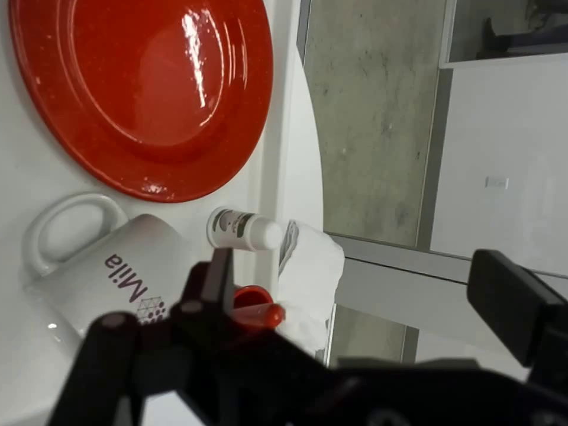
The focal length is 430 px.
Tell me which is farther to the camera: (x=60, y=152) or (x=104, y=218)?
(x=104, y=218)

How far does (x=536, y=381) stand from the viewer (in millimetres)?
87

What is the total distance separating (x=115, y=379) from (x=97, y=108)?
28.1 centimetres

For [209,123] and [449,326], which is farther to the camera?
[449,326]

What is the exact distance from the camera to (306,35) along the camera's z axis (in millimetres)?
1835

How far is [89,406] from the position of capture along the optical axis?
0.080 meters

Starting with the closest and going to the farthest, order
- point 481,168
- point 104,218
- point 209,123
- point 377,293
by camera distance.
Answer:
point 104,218, point 209,123, point 377,293, point 481,168

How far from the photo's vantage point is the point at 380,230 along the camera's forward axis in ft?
8.701

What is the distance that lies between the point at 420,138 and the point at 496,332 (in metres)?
3.033

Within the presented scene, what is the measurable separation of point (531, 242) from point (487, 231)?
0.841 ft

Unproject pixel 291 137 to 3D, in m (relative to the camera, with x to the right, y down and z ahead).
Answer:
(0.009, -0.092, 0.529)

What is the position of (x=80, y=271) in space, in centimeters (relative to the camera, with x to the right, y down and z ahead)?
(-13.4, 3.9, 28.1)

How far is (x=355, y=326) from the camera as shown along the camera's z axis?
100.71 inches

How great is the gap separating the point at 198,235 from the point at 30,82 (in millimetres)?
201

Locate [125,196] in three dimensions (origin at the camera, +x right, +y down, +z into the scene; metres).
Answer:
(-0.132, -0.014, 0.355)

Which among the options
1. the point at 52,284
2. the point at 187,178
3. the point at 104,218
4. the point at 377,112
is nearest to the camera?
the point at 52,284

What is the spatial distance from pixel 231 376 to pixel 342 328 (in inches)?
96.62

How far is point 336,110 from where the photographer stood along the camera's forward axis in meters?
2.100

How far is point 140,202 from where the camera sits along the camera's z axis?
36.9 centimetres

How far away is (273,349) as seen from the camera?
3.62 inches

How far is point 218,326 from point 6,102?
0.853 ft

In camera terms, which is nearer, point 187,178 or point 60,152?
point 60,152

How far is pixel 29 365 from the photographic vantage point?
30.9 centimetres
